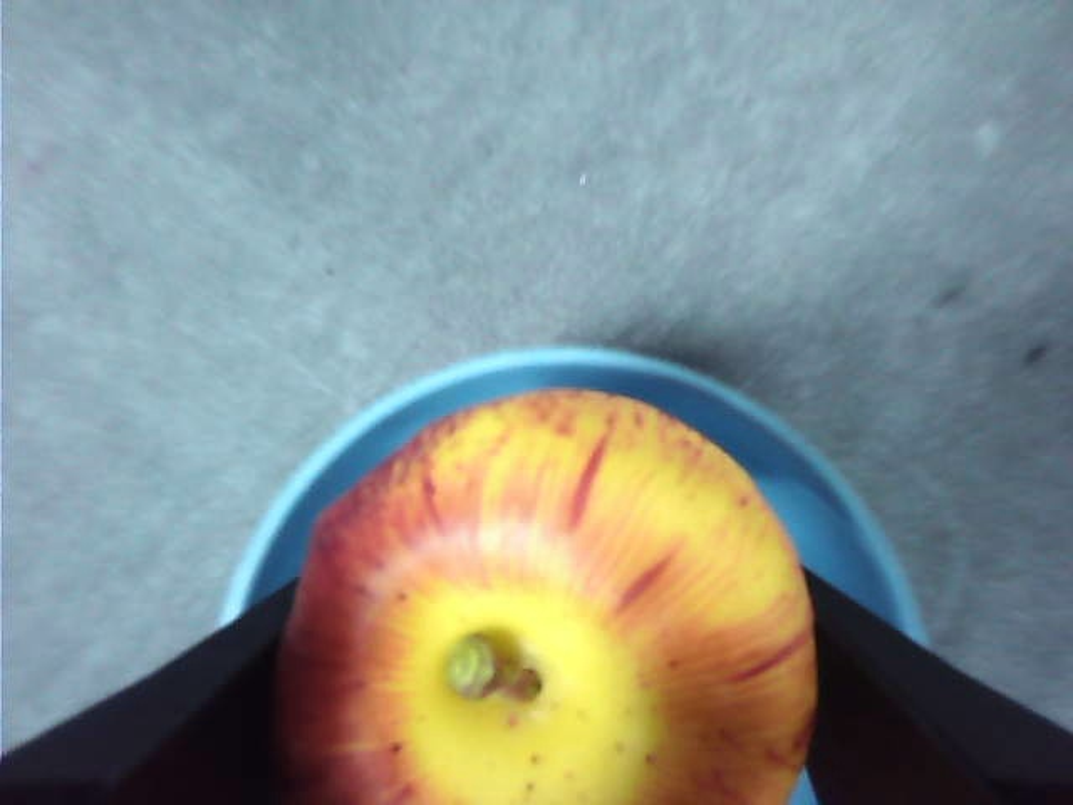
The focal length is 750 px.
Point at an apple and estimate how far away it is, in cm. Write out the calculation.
Pixel: (554, 607)
Endpoints: (295, 597), (807, 597)
Span in pixels = 807 − 295 = 512 px
True span ≈ 5.9 cm
Depth = focal length × true span ÷ span in pixels = 750 × 5.9 ÷ 512 = 8.6 cm
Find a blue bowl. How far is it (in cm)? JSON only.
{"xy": [840, 540], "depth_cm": 13.1}
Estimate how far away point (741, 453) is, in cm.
14.0
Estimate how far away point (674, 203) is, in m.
0.195
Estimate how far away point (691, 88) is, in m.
0.198
